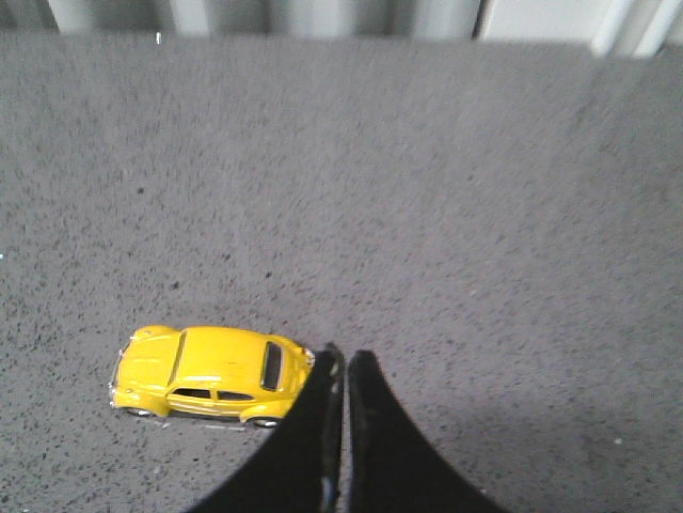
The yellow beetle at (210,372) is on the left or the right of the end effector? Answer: left
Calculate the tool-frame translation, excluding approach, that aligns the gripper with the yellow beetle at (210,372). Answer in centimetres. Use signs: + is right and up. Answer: [-6.8, -8.5]
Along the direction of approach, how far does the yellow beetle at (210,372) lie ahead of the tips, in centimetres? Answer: 13.2
